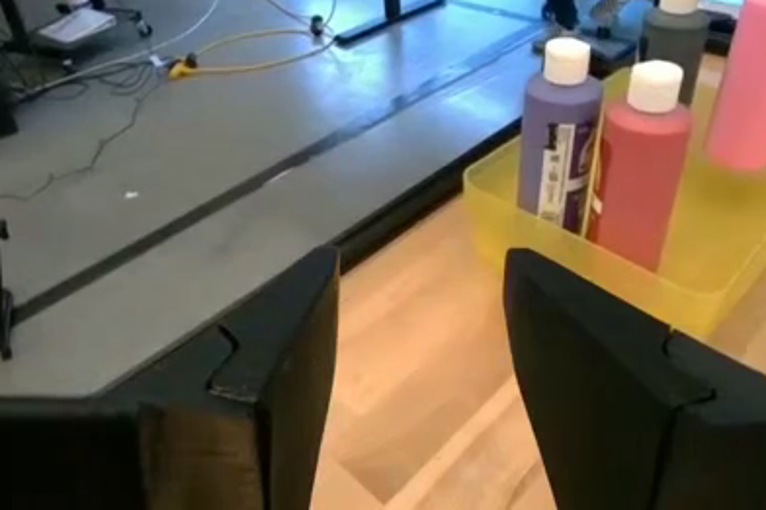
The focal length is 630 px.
Q: what's the side-to-side gap from the fingers to the purple bottle @ (561, 92)
(a) 115 mm to the right
(b) 115 mm to the left
A: a
Q: Distance of the purple bottle @ (561, 92) from the lens?
(a) 399 mm
(b) 689 mm
A: a
